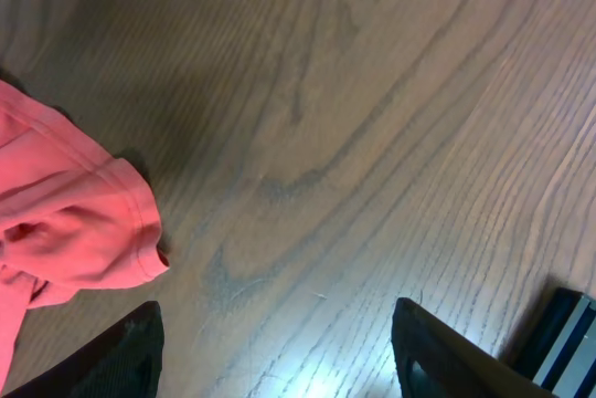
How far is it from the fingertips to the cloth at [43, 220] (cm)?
Approx. 19.7 centimeters.
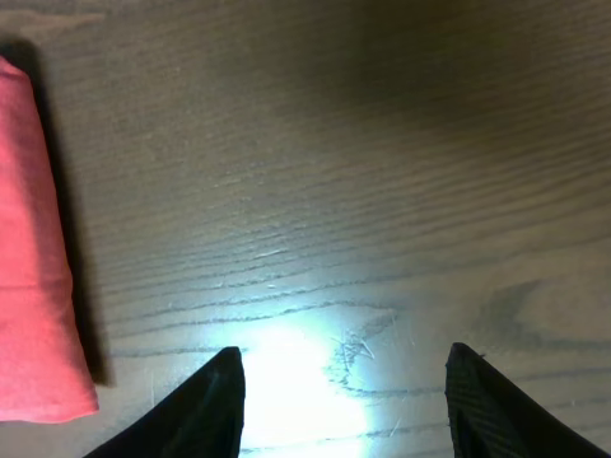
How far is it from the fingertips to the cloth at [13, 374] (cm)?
Approx. 20.0 centimeters.
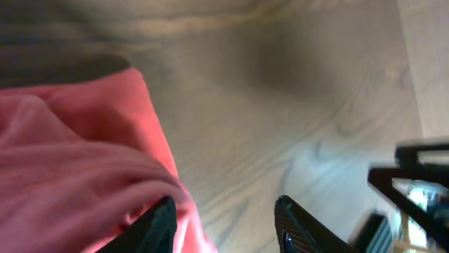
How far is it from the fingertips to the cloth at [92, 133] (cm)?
Approx. 11.7 centimeters.
